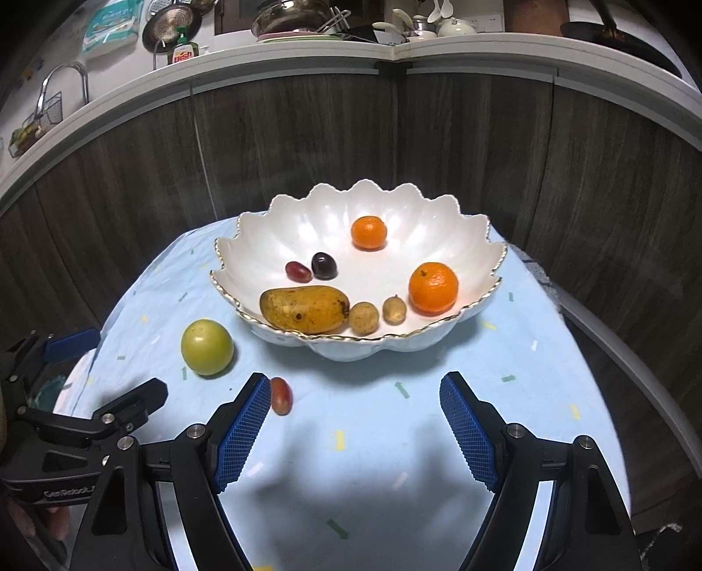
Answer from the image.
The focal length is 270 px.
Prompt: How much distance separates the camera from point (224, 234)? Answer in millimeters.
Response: 396 mm, roughly.

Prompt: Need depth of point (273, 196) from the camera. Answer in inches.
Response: 20.6 in.

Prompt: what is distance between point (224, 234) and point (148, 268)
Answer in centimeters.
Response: Roughly 13.9 cm in a straight line.

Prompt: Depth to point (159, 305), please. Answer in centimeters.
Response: About 27.3 cm.

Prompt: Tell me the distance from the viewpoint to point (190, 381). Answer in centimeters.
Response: Roughly 20.0 cm from the viewpoint.

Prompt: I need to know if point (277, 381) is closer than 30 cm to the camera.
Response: yes

